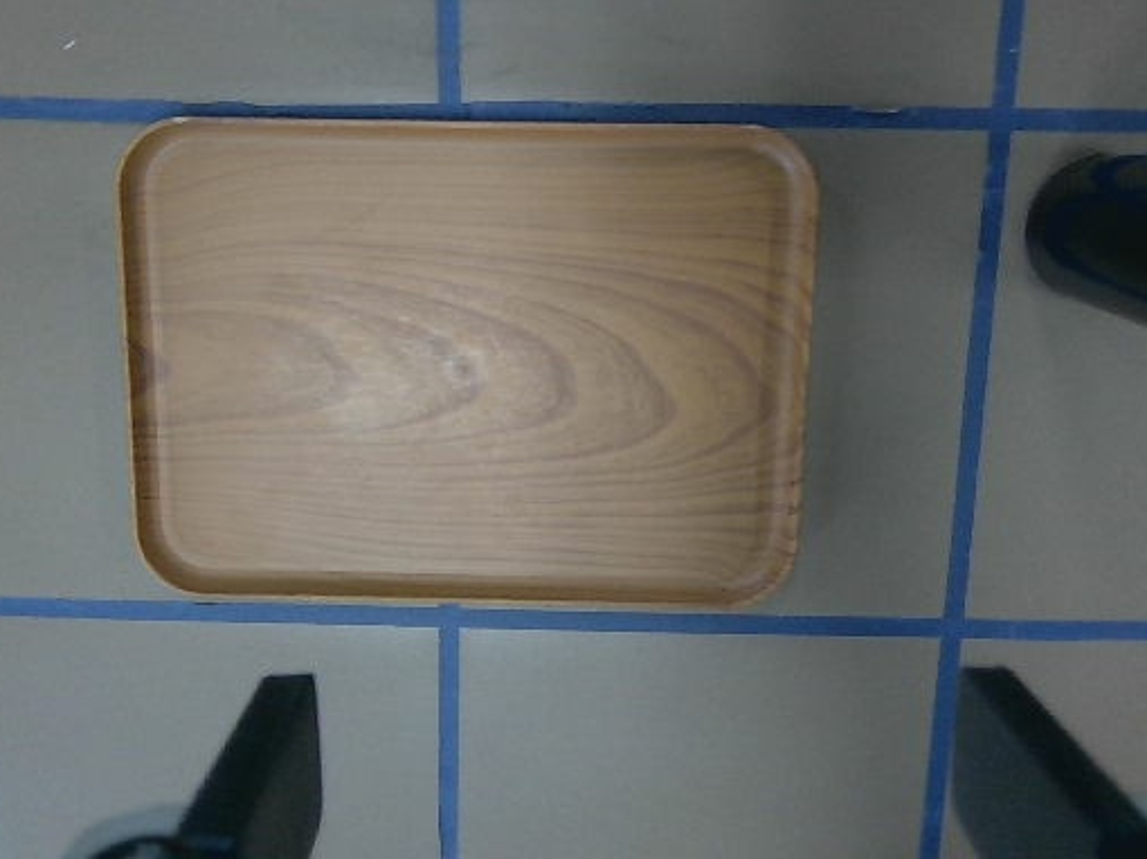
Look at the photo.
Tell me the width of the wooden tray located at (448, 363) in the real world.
31.0 centimetres
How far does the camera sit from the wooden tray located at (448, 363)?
48.0 centimetres
